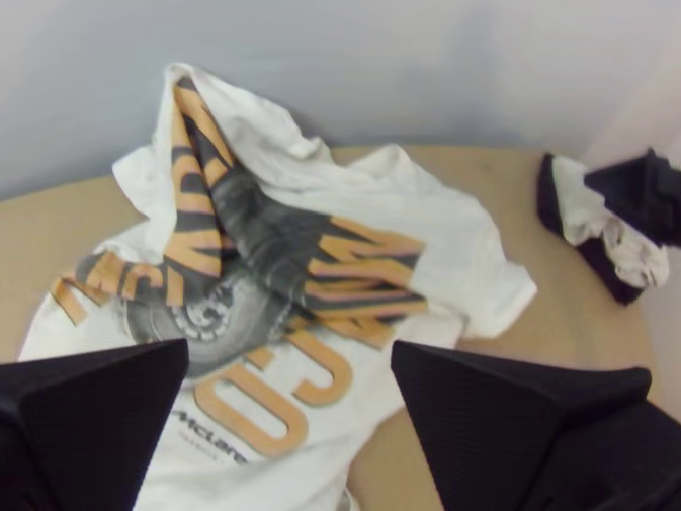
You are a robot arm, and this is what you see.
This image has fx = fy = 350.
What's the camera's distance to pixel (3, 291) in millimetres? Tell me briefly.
About 254 mm.
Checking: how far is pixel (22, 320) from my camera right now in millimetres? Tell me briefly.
About 251 mm.
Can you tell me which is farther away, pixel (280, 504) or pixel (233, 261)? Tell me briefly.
I think pixel (233, 261).
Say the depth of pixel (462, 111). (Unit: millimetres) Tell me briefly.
It's roughly 519 mm from the lens.
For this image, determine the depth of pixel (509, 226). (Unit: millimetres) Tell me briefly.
461 mm, roughly.
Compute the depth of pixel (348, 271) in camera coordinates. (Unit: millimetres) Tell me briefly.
Roughly 334 mm.
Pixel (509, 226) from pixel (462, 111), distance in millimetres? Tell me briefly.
roughly 204 mm
